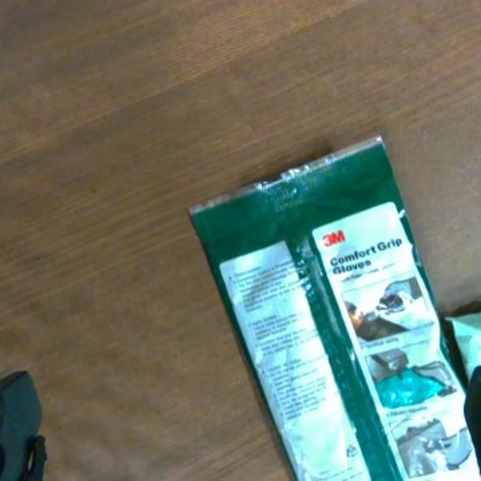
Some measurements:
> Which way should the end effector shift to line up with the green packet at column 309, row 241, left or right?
right
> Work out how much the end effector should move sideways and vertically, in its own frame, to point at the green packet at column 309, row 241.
right by 38 mm and down by 61 mm
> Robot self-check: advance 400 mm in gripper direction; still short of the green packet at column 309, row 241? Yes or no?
no
